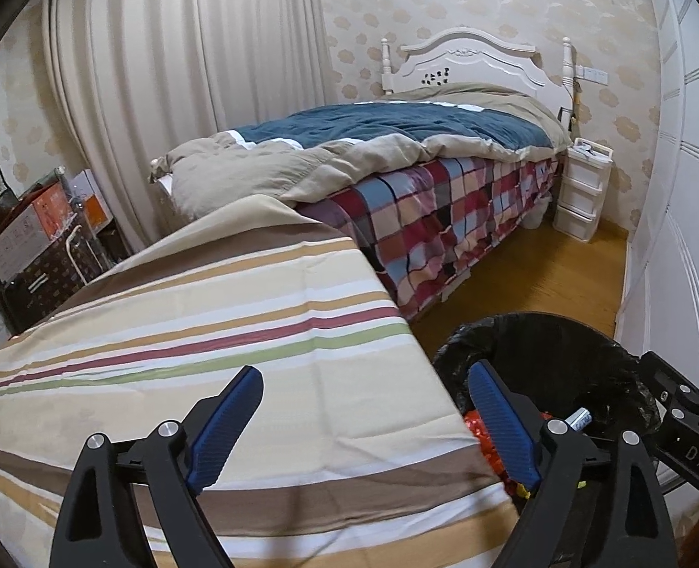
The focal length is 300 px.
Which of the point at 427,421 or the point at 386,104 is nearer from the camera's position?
the point at 427,421

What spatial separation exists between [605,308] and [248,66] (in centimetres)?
256.6

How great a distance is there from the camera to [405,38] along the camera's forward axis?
5.843 feet

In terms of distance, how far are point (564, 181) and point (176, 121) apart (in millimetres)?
2385

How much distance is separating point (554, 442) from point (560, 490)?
0.061 ft

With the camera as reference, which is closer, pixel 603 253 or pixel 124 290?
pixel 124 290

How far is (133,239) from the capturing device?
1.51 m

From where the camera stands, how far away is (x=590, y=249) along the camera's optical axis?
1283 mm

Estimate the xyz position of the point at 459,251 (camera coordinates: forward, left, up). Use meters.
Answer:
(0.779, -0.305, 0.091)

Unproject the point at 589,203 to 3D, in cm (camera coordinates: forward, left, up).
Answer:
(120.5, -135.4, 47.0)

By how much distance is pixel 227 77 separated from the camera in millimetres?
1493

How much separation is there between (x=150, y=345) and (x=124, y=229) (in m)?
1.77

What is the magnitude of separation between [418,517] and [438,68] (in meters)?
2.48

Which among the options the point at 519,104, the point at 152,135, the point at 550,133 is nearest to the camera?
the point at 550,133

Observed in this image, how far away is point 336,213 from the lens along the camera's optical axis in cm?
46.8

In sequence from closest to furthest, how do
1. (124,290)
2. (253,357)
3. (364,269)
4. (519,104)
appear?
1. (253,357)
2. (364,269)
3. (124,290)
4. (519,104)

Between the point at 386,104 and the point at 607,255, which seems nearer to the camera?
the point at 607,255

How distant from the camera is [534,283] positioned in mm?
1137

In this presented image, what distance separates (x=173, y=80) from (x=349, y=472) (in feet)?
6.94

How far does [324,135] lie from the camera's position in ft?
2.09

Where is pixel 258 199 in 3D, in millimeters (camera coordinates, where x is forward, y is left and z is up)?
(333, 111, 101)

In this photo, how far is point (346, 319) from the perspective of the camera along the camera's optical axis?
0.736 feet

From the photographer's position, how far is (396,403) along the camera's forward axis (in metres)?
0.16
